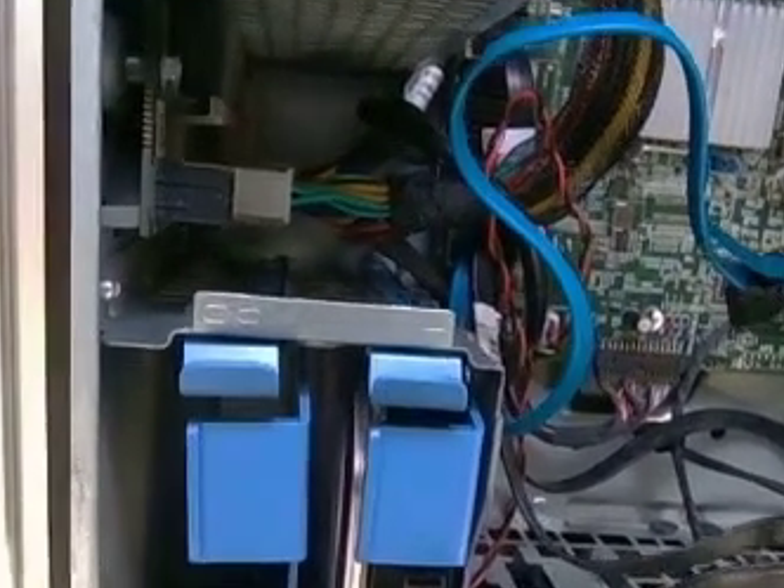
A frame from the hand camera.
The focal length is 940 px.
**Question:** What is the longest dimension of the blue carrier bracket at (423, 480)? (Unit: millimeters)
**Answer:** 39

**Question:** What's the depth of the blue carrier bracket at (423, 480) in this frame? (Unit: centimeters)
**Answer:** 16.7

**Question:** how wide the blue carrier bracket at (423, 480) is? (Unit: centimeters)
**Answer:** 2.1

